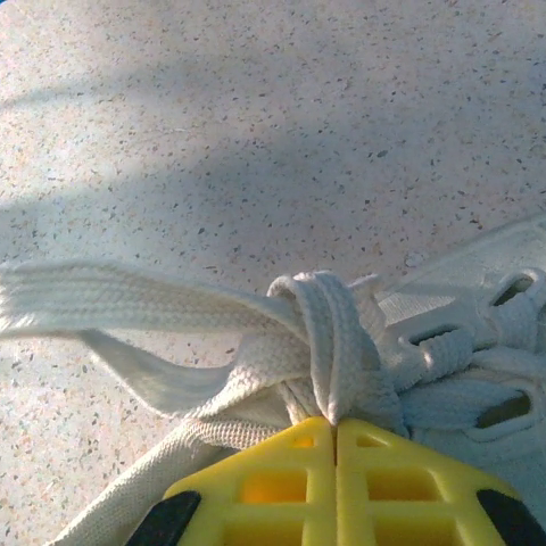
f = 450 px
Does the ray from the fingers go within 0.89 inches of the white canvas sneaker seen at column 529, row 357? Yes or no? no
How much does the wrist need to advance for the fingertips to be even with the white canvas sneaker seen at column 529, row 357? Estimated 1 inch.
